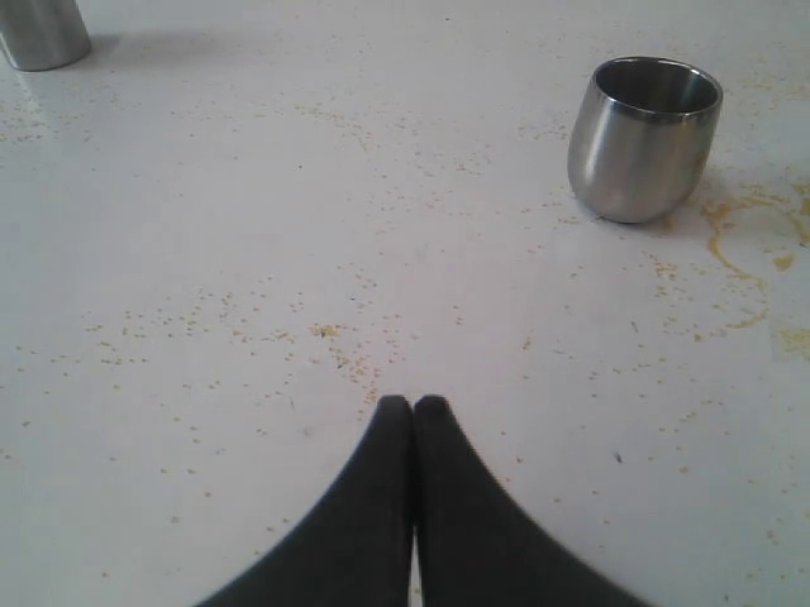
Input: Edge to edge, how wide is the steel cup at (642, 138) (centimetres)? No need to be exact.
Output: Just about 7cm.
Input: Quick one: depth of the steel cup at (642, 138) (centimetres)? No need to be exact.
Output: 33cm from the camera.
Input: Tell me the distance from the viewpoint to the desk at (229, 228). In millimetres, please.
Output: The desk at (229, 228) sits about 366mm away.
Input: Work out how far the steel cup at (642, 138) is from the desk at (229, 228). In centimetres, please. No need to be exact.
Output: About 23cm apart.
